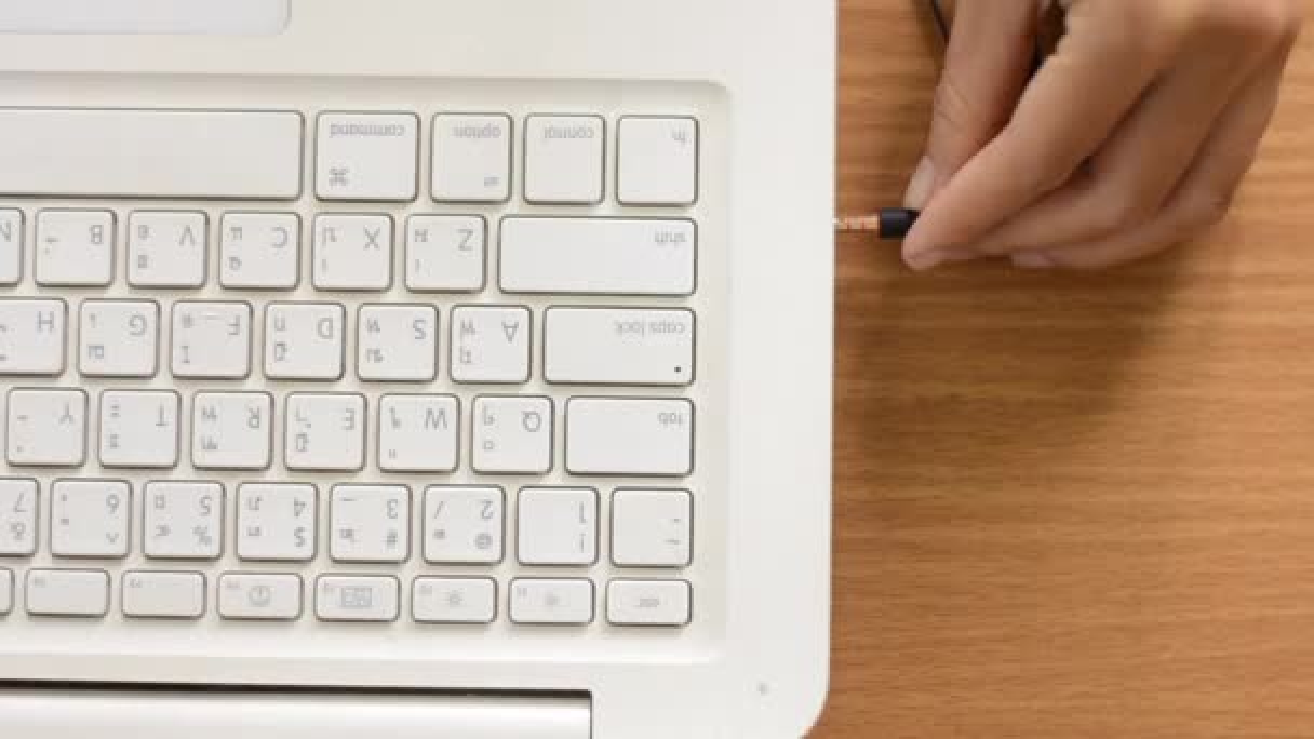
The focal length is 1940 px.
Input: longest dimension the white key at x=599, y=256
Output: ~4 centimetres
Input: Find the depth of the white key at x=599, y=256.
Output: ~40 centimetres
